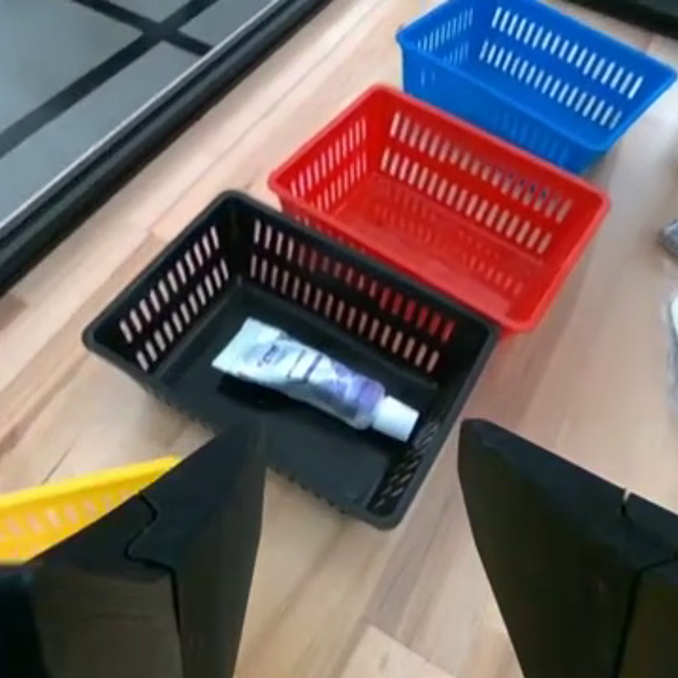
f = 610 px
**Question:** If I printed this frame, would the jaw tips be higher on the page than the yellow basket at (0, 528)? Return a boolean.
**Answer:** True.

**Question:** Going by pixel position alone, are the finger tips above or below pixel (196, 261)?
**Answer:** In the photo, the finger tips are below pixel (196, 261).

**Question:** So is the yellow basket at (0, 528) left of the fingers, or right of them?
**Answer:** Left, I think.

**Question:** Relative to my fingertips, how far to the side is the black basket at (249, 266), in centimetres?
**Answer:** Close to 4.4 cm to the left.

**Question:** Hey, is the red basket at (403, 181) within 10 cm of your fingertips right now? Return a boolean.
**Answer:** False

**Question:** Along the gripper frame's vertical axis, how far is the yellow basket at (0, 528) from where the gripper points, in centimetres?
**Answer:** The gripper should go 8.5 cm down.

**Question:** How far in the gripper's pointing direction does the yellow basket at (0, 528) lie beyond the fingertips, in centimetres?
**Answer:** Still 9.1 cm.

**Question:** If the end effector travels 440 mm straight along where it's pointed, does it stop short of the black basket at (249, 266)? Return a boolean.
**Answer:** False

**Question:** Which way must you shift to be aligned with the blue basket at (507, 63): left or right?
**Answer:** Right for the blue basket at (507, 63).

